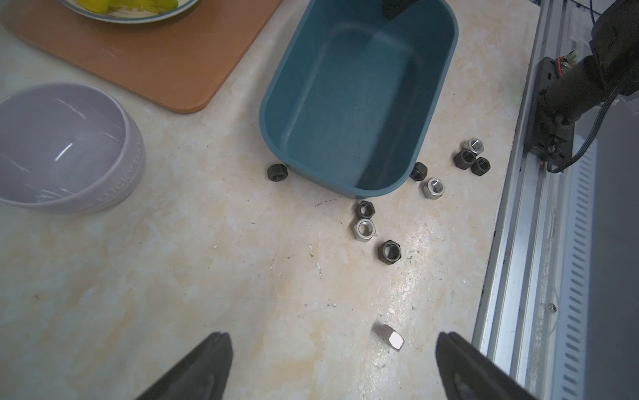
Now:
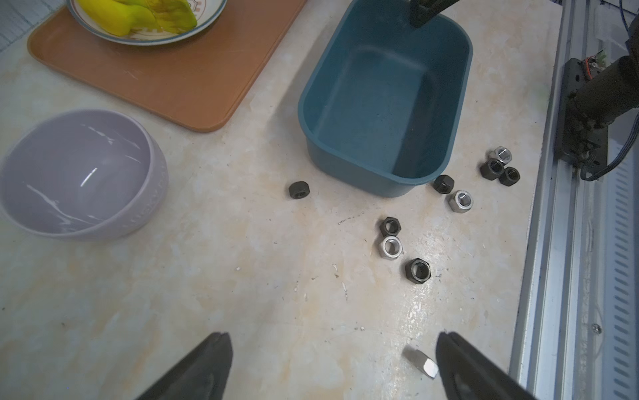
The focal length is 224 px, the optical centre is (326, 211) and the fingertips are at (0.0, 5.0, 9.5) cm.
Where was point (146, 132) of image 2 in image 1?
[123, 109]
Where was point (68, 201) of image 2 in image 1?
[42, 173]
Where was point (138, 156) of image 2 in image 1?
[115, 133]
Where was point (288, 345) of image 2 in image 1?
[262, 320]
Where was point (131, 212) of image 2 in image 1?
[105, 186]
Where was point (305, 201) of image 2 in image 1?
[284, 184]
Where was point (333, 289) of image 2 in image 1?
[308, 268]
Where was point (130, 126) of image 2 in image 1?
[107, 103]
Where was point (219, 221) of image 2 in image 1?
[198, 201]
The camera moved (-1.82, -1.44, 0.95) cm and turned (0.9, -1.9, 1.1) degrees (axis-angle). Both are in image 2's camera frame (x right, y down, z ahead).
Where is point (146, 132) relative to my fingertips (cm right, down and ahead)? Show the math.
Match in image 1: (123, 109)
Lens distortion: small, but non-square pixels can throw off triangulation
Depth by eye ≈ 20.0 cm
Right of the camera ≈ -16.2 cm
Down from the camera ≈ -6.7 cm
Offset = (right, down, depth) − fingertips = (-16.2, -6.7, 20.0) − (0.0, 5.0, 9.5) = (-16.2, -11.7, 10.5) cm
Between the fingers? no
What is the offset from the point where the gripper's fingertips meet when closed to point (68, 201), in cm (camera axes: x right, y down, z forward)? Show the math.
Match in image 1: (42, 173)
Lens distortion: small, but non-square pixels can throw off triangulation
Depth by eye ≈ 20.5 cm
Right of the camera = (x − centre x) × depth / focal length = (68 − 326) × 20.5 / 224 = -23.6 cm
Down from the camera = (y − centre y) × depth / focal length = (201 − 211) × 20.5 / 224 = -0.9 cm
Offset = (right, down, depth) − fingertips = (-23.6, -0.9, 20.5) − (0.0, 5.0, 9.5) = (-23.6, -5.9, 11.0) cm
Between the fingers? no
